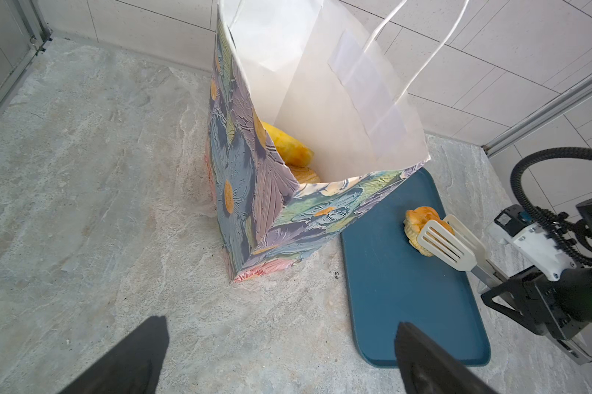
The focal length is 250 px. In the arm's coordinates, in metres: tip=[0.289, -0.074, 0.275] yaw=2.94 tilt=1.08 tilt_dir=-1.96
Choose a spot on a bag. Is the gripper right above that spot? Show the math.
Bag: pixel (305, 73)
Spot straight below the gripper: (208, 352)
Offset right in the image ≈ 0.061 m
Offset up in the image ≈ 0.289 m
Image right, in the arm's axes = (cos(yaw), sin(yaw)) = (cos(2.94), sin(2.94)) = (-0.980, 0.200)
Image up, in the arm's axes = (-sin(yaw), cos(yaw)) = (-0.200, -0.980)
Move = offset right * image right + offset up * image up = 0.061 * (-0.980, 0.200) + 0.289 * (-0.200, -0.980) = (-0.118, -0.271) m
Target = tip + move = (0.289, -0.074) + (-0.118, -0.271) = (0.171, -0.345) m
Length of the move = sqrt((-0.118)^2 + (-0.271)^2) = 0.296 m
Lined up (within 0.02 m)? 0.296 >= 0.02, so no
